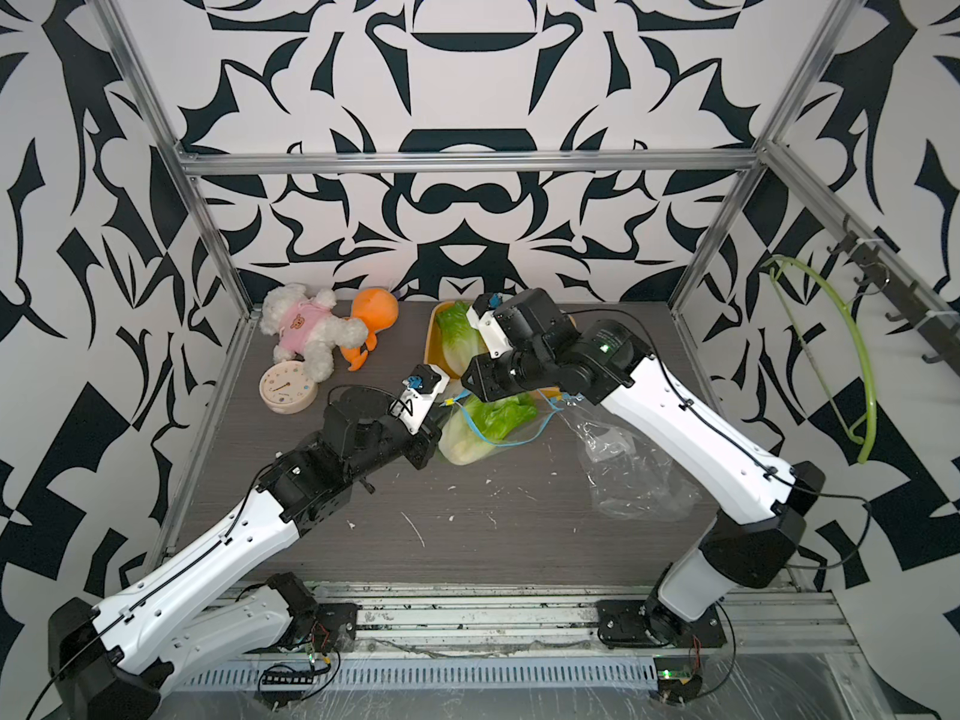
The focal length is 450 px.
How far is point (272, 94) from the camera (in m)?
0.858
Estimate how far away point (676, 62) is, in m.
0.831
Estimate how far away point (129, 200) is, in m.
0.825
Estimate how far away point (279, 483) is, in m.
0.504
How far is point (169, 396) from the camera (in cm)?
93.7
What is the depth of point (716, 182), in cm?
101.5
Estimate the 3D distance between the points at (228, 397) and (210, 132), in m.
0.563
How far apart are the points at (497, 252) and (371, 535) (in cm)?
72.6
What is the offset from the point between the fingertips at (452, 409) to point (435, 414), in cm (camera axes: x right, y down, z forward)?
-2.6, -0.1, -6.4
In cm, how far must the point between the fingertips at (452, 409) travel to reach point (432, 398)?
10.9
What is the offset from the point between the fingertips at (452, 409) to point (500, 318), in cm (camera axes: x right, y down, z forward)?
5.3, -12.8, -16.6
